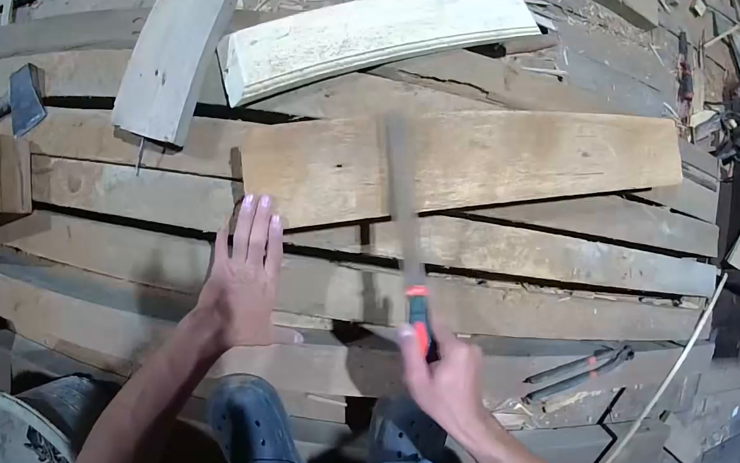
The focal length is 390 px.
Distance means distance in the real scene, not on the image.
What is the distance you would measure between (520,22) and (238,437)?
72.1cm

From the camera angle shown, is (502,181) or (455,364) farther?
(502,181)

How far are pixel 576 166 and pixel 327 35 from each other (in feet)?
1.220

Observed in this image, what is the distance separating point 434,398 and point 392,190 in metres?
0.220

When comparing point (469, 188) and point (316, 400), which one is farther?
point (316, 400)

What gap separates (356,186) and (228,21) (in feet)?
1.002

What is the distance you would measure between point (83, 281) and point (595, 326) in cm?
81.1

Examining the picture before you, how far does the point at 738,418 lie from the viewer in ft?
2.684

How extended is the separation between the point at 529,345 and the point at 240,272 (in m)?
0.473

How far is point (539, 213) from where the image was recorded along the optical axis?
53.7cm

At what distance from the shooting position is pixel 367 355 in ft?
1.669

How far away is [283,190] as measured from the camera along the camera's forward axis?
0.411m

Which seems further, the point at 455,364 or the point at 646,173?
the point at 646,173

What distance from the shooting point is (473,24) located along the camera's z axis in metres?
0.488

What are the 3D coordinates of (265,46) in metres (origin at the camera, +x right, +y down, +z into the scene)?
(-0.138, -0.231, 0.438)

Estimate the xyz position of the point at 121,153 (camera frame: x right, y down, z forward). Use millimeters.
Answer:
(-341, -105, 440)

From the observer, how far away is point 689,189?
1.946 ft

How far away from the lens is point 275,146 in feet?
1.353

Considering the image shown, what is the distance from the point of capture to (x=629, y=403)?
27.16 inches

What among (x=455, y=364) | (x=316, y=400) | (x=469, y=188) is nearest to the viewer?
(x=455, y=364)

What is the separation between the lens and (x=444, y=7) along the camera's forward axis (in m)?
0.483

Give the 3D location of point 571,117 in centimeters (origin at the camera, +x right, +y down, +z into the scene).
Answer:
(26.8, -15.8, 45.9)

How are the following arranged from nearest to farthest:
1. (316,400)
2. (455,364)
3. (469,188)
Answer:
(455,364) < (469,188) < (316,400)
